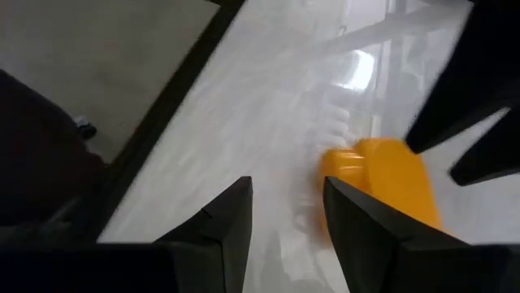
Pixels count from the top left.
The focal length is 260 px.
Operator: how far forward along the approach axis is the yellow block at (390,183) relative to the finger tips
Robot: 0.029 metres or so.
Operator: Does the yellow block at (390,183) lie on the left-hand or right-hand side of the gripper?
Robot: Right.
